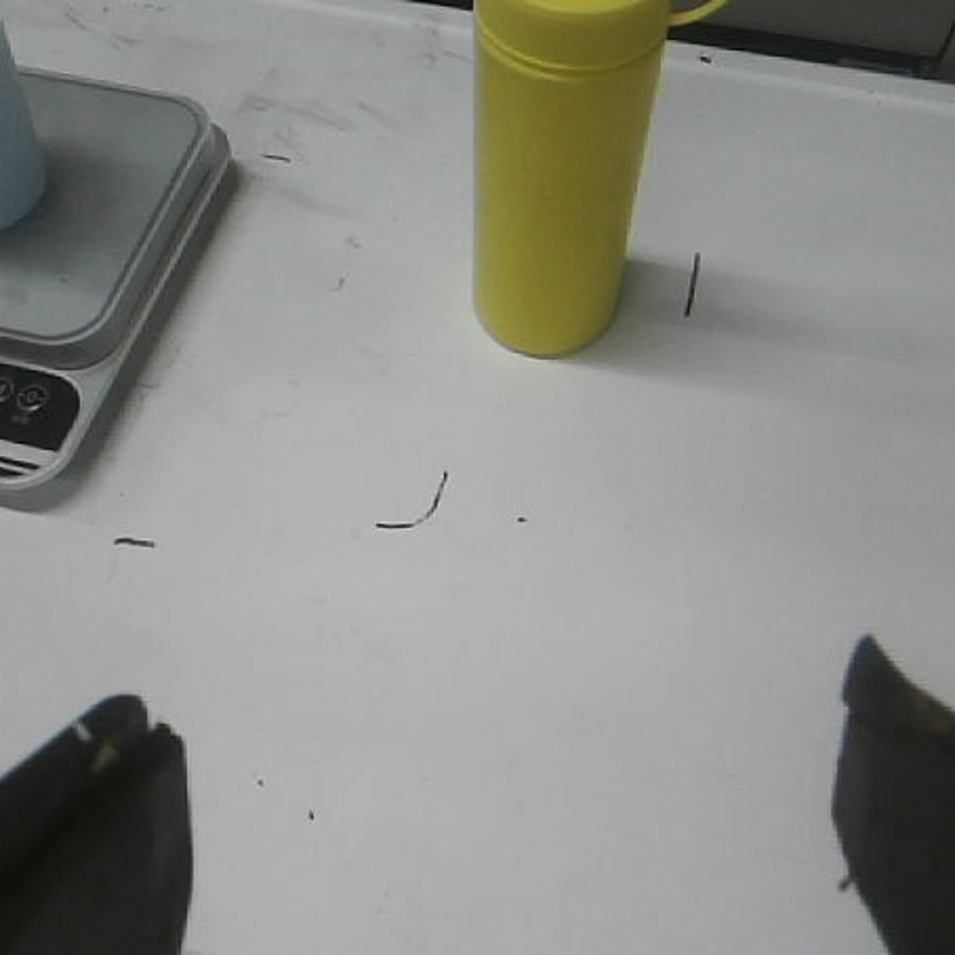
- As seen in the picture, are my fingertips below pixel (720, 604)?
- Yes
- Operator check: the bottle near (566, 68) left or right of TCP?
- Right
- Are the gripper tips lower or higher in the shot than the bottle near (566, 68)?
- Lower
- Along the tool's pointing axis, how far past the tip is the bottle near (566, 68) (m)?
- About 0.250 m
